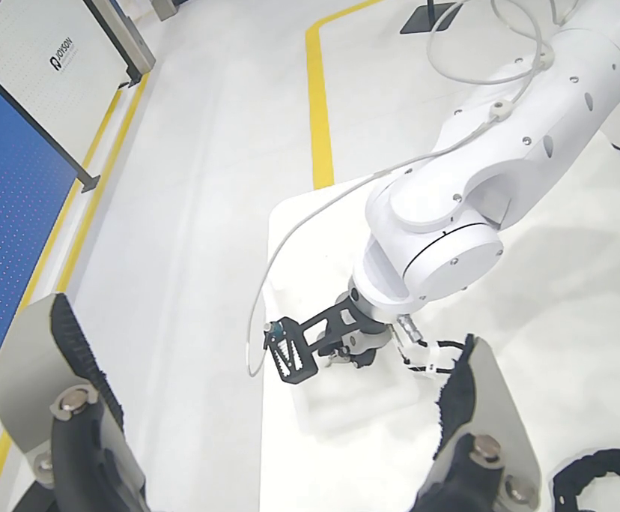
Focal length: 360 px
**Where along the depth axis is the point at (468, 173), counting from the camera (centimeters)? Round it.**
27 cm

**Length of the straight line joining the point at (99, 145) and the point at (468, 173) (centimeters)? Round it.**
330 cm

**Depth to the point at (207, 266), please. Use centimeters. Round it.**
167 cm

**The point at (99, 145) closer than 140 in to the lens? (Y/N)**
Y

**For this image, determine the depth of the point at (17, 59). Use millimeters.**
2175 mm

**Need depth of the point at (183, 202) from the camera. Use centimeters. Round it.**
205 cm

